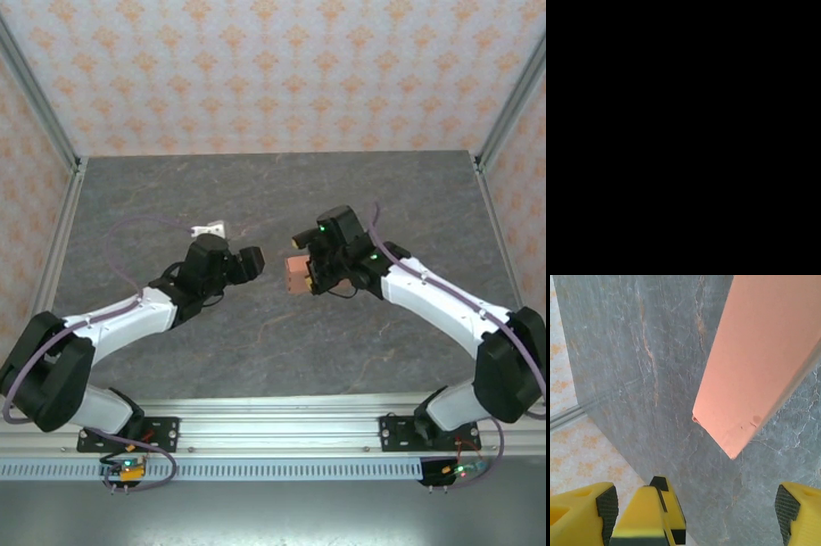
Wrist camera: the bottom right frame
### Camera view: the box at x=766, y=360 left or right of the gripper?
Right.

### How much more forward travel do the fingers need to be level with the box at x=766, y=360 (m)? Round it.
0.02 m.

